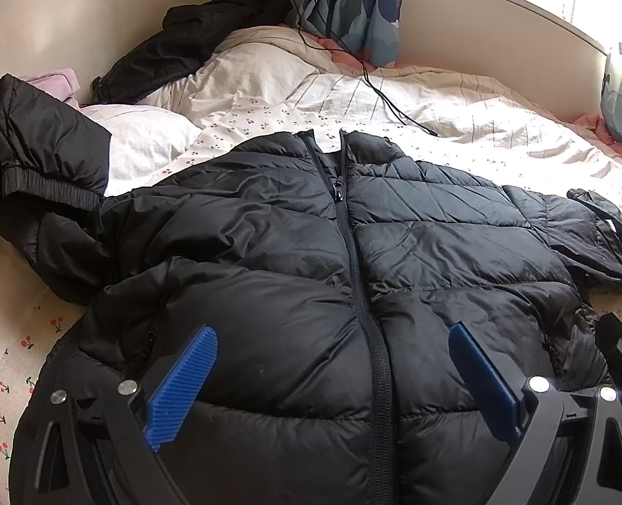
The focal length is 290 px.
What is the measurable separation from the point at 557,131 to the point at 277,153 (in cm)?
79.0

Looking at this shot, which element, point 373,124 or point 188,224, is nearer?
point 188,224

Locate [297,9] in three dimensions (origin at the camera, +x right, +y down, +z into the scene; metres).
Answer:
(-0.061, -0.755, 0.658)

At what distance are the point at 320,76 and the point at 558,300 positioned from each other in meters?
0.648

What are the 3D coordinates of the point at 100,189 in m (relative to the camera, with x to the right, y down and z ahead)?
(-0.213, -0.061, 0.227)

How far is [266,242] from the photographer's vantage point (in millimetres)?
229

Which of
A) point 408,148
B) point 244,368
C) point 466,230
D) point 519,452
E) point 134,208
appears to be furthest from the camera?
point 408,148

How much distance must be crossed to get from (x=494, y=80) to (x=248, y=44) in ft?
2.533

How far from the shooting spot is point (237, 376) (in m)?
0.139

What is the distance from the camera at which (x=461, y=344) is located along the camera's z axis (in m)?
0.090

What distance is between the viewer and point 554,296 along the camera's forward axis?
17.8 centimetres

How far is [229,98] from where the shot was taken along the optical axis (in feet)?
1.708

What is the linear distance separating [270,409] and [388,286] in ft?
0.433

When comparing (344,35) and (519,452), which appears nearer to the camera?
(519,452)

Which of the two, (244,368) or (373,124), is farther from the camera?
(373,124)

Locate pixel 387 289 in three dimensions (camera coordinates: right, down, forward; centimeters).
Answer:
(5.9, 2.9, 21.6)

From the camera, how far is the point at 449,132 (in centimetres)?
53.2

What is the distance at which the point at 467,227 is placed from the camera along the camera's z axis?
286 mm

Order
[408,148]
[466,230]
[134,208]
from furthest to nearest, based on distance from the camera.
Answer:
[408,148]
[466,230]
[134,208]

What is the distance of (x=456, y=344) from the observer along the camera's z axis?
0.312 ft

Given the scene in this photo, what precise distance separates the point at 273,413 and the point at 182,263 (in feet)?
0.390

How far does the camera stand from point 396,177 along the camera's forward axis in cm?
35.5

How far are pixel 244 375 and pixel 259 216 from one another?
0.482 feet
